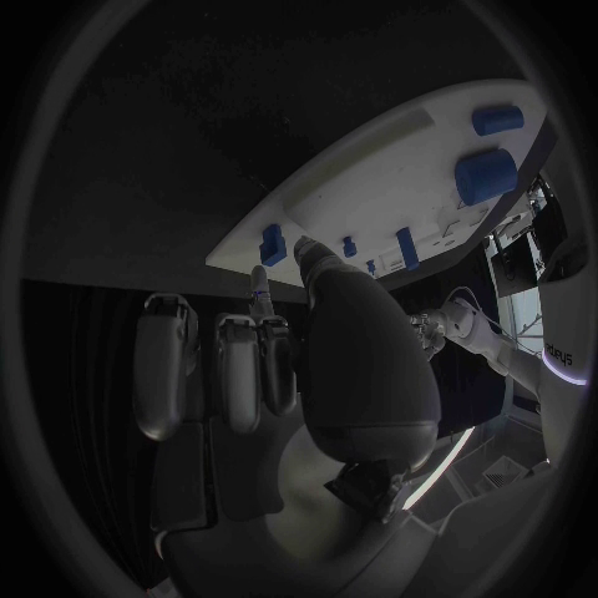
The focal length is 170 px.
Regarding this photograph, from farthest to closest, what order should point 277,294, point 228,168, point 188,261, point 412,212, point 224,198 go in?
1. point 277,294
2. point 188,261
3. point 412,212
4. point 224,198
5. point 228,168

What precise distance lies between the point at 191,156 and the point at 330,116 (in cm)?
8.5

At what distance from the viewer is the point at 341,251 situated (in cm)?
18.9

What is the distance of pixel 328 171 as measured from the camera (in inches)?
3.70

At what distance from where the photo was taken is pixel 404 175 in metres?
0.091

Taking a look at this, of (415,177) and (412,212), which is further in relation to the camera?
(412,212)

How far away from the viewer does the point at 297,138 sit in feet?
0.278

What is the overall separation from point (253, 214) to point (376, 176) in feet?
0.317

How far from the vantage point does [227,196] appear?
0.368ft

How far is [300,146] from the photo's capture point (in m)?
0.090

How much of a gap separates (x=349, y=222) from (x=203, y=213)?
0.126 m

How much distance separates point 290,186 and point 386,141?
6.8cm

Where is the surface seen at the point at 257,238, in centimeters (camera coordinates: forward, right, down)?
(15.8, -3.7, -4.8)

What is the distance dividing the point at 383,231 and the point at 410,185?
6.1cm

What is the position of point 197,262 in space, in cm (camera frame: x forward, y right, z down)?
(17.8, -11.7, -3.5)

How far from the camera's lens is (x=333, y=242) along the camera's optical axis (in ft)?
0.543

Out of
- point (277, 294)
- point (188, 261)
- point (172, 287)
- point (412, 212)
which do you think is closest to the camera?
point (412, 212)

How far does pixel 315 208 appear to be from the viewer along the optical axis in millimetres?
114

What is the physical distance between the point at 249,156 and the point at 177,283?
194 mm

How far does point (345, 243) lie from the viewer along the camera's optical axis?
0.159 m

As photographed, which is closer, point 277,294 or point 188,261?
point 188,261

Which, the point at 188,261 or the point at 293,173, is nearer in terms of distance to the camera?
the point at 293,173

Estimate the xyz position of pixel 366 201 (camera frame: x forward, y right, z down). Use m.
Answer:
(0.114, 0.056, -0.061)
